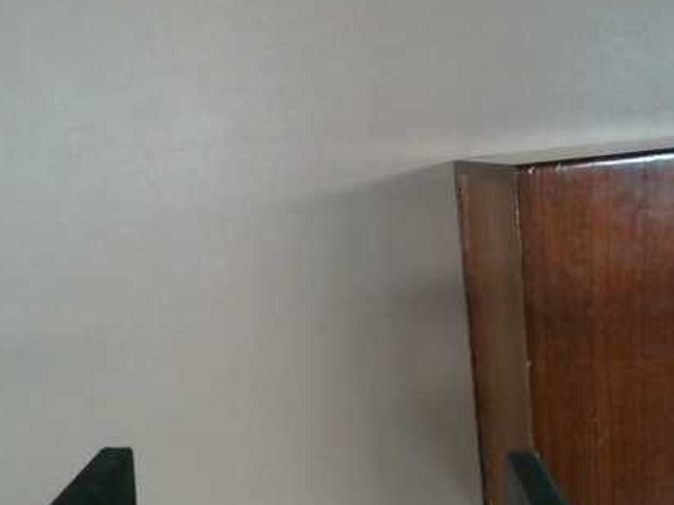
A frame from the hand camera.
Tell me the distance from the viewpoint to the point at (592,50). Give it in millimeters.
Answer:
533 mm.
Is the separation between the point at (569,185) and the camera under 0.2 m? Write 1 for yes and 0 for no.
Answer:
0
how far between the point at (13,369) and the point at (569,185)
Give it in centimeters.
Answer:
51.8 cm.
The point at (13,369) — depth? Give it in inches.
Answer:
23.3 in.
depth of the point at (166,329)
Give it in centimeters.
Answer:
58.2 cm.
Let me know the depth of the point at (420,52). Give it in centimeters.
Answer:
53.8 cm.
